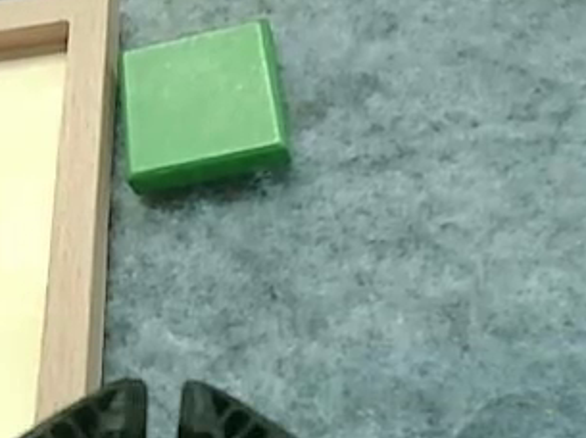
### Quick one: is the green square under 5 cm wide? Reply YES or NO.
YES.

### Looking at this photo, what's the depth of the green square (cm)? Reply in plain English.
I'd say 18.7 cm.

